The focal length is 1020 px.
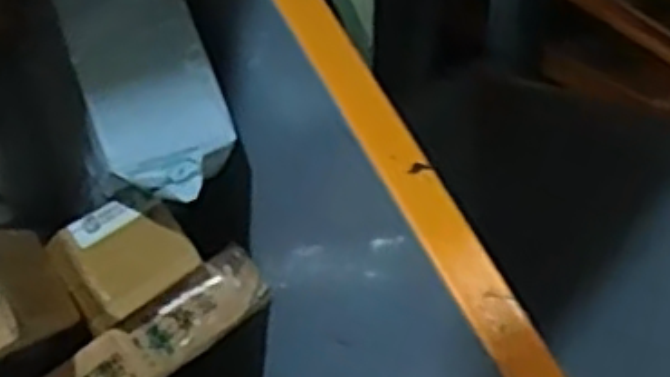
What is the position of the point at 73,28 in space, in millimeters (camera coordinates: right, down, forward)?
(-185, -113, 712)

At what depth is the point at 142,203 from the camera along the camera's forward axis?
74.6cm

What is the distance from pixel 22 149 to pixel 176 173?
0.768ft

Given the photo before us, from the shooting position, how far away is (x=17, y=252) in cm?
71.3

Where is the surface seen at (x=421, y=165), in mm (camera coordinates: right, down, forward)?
(51, -13, 624)

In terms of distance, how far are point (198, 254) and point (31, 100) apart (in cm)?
20.8

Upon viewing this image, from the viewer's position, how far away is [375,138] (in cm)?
62.4

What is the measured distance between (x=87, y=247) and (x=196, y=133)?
0.369ft

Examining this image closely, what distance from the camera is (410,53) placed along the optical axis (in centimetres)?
181.9

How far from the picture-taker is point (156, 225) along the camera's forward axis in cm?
74.5

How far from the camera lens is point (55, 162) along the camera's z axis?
892mm

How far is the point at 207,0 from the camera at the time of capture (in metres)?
0.729

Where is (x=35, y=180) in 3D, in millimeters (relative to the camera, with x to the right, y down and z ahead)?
(-266, -8, 885)

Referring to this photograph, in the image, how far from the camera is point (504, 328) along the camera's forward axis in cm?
58.1

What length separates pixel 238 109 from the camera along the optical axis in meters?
0.735
